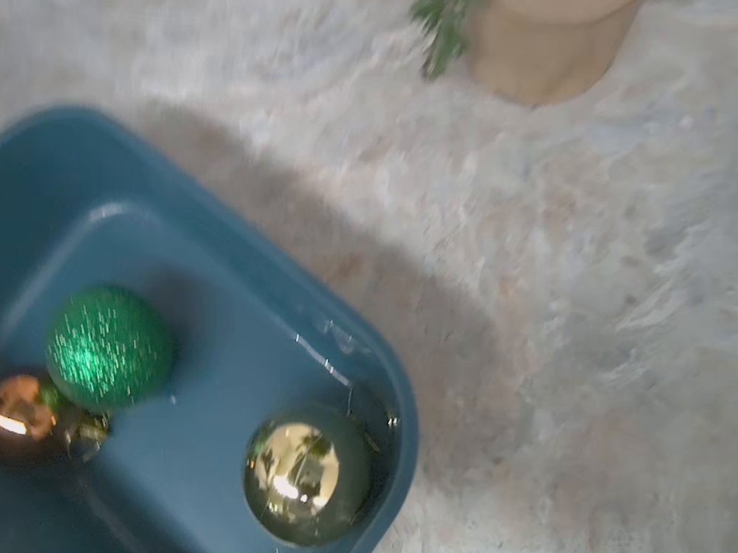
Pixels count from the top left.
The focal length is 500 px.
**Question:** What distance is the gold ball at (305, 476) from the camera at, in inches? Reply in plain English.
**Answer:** Relative to the camera, the gold ball at (305, 476) sits at a depth of 7.3 in.

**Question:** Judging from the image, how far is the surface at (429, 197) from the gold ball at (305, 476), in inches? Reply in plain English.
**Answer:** The segment joining the surface at (429, 197) and the gold ball at (305, 476) has a length of 6.1 in.

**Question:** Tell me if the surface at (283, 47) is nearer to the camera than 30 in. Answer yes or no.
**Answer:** Yes.

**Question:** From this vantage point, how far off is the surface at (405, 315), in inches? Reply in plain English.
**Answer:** Seen from the camera, the surface at (405, 315) lies at a depth of 10.2 in.

